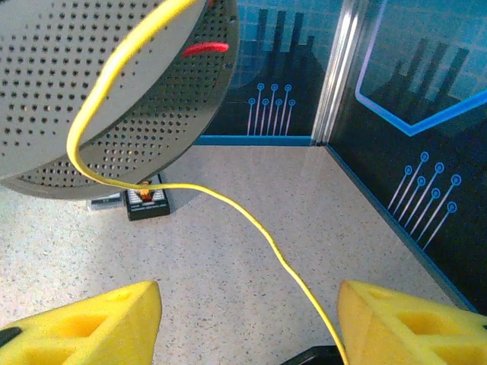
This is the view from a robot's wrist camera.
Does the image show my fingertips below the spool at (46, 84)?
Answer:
Yes.
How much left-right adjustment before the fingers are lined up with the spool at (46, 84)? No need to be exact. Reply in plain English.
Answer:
To be in line with the spool at (46, 84), the fingertips should slide 8cm to the left.
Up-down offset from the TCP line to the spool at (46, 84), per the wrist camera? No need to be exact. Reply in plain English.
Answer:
In tool coordinates, the vertical delta from the gripper's pointing axis to the spool at (46, 84) is 6cm up.
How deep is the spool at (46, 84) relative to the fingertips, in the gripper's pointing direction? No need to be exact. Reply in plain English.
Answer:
In the gripper's forward direction, the gap from the tips to the spool at (46, 84) measures 5cm.
